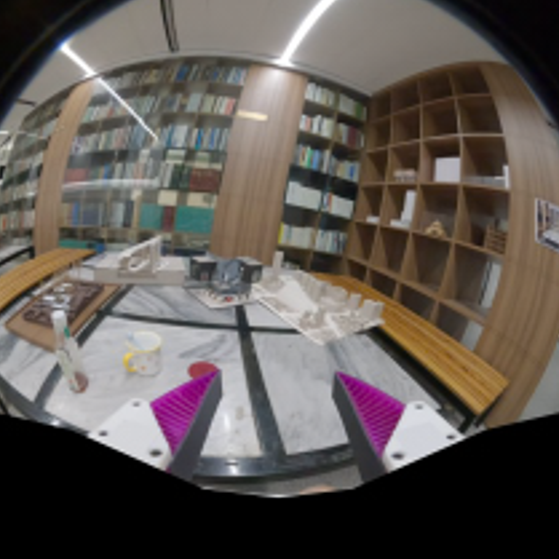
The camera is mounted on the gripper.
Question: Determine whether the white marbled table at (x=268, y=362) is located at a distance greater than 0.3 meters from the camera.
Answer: Yes.

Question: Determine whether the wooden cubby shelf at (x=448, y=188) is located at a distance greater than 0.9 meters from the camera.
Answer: Yes.

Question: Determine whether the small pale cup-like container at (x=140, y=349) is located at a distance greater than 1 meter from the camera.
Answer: No.

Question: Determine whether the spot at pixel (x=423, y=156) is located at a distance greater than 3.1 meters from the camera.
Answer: No.

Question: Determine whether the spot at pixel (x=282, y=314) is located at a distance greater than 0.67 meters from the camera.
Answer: Yes.

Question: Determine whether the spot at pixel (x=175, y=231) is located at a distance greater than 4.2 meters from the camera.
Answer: No.

